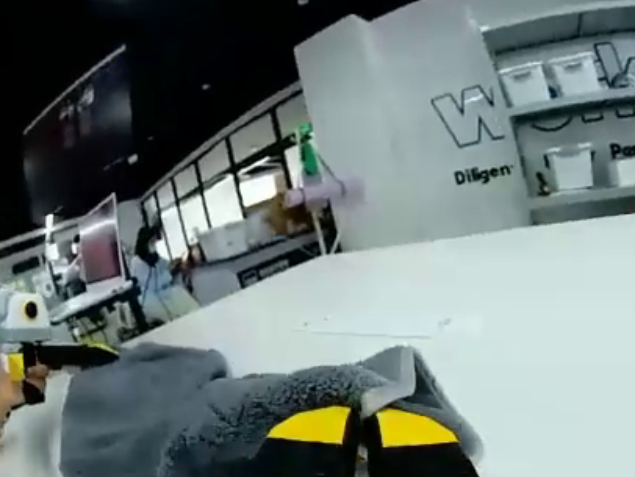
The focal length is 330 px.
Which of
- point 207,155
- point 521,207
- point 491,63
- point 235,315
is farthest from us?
point 207,155

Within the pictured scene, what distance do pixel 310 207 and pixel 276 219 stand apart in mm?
531

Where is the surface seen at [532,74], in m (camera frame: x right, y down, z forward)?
(1.196, -0.976, 1.437)

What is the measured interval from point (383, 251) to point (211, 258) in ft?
5.839

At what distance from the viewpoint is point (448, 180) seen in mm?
2498

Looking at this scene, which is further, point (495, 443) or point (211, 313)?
point (211, 313)

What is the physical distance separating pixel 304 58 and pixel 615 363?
10.799ft

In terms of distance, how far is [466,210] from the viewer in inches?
96.44

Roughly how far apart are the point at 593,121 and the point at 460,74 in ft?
3.654

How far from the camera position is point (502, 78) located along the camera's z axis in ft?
5.105

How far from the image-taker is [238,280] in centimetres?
236.9

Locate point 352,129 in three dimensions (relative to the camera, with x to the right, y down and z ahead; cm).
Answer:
(29.4, -96.4, 278.9)

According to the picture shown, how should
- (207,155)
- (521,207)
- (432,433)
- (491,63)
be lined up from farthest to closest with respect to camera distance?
(207,155) > (521,207) > (491,63) > (432,433)

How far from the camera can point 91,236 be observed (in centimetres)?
87.1

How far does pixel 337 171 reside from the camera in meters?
2.944

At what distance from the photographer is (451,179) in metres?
2.482

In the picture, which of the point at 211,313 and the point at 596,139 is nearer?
the point at 211,313

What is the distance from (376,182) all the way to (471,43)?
1.463 metres

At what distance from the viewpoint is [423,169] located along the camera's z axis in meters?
2.589

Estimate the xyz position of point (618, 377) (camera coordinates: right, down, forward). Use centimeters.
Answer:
(22.9, 10.6, 15.8)

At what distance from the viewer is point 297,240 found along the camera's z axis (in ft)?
9.113

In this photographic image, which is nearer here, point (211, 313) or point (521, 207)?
point (211, 313)

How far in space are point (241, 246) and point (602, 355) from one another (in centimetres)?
245.4
